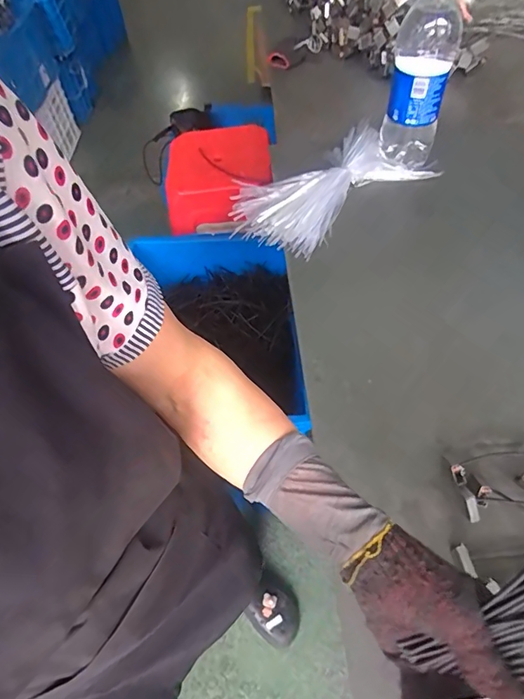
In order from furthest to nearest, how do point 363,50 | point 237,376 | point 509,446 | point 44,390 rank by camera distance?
point 363,50 → point 509,446 → point 237,376 → point 44,390

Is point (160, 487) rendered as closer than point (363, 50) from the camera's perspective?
Yes

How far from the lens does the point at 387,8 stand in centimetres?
111.1

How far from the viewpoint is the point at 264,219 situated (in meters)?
0.854

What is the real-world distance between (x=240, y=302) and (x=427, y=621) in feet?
2.951

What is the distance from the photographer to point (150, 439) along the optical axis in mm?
294

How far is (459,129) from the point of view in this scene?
110.1 centimetres

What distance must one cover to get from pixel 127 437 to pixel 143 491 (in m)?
0.058

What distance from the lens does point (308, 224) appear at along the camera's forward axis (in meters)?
0.809

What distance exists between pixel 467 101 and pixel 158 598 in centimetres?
130.5

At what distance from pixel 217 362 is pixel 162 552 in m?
0.171

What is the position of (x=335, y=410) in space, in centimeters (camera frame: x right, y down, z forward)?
(10.5, 8.7, 64.9)

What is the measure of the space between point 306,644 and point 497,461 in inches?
31.93

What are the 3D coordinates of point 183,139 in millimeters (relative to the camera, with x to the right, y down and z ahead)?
(-224, -599, 1287)

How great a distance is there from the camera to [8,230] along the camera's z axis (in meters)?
0.214

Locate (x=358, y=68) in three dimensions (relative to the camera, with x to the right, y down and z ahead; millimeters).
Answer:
(267, -774, 1235)

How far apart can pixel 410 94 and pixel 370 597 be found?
0.818m

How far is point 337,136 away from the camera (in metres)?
1.011

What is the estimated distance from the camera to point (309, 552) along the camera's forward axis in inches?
48.71

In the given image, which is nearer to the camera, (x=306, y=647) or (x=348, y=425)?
(x=348, y=425)

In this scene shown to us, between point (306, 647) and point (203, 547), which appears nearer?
point (203, 547)

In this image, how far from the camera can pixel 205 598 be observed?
1.968ft

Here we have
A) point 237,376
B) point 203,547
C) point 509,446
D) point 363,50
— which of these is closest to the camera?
point 237,376
